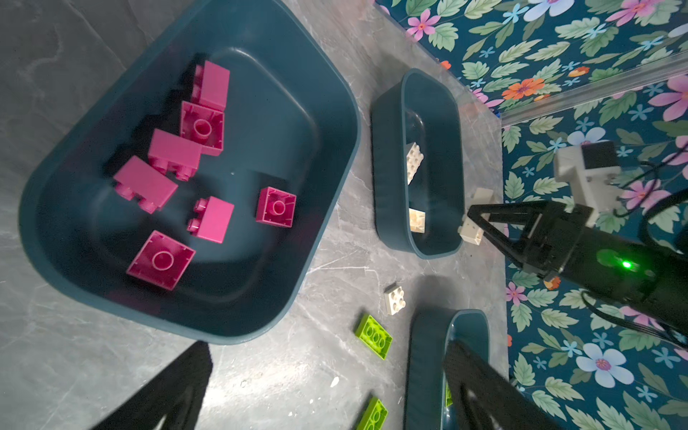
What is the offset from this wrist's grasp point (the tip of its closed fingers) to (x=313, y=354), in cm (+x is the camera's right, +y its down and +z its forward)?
(-2.1, 10.1, 18.9)

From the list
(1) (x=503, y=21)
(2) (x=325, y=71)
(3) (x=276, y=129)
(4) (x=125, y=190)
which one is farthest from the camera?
(1) (x=503, y=21)

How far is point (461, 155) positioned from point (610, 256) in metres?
0.223

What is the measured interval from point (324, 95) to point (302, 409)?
1.068ft

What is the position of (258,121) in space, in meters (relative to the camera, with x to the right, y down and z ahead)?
(-0.076, -0.093, 0.250)

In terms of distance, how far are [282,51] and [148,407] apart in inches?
10.35

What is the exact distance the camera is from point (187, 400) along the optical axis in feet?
0.255

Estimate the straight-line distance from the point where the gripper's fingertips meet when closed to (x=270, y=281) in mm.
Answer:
144

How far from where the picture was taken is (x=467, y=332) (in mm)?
456

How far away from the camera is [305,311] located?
27.9 centimetres

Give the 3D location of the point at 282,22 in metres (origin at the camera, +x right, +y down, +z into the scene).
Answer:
(-0.044, -0.162, 0.214)

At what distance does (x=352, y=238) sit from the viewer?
0.330 m

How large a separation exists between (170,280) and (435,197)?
399 mm

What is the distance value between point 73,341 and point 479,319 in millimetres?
525

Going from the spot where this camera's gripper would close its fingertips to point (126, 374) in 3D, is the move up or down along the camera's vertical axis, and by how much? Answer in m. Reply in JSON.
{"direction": "down", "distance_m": 0.061}

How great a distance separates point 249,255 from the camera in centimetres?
23.8

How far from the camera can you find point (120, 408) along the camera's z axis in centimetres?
6.3

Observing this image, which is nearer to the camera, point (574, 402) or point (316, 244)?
point (316, 244)

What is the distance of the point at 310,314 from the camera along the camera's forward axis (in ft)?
0.930

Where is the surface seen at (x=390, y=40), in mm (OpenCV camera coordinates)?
(99, -280, 408)

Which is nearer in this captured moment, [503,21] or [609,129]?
[503,21]

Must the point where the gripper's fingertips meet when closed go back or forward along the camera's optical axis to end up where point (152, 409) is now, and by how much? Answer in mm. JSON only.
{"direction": "back", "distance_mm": 31}

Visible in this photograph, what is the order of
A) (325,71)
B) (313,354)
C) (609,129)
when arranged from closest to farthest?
(325,71)
(313,354)
(609,129)

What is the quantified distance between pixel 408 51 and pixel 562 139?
1.697ft

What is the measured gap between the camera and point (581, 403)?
0.580 metres

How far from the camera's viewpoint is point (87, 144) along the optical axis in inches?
5.24

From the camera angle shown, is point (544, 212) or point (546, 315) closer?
point (544, 212)
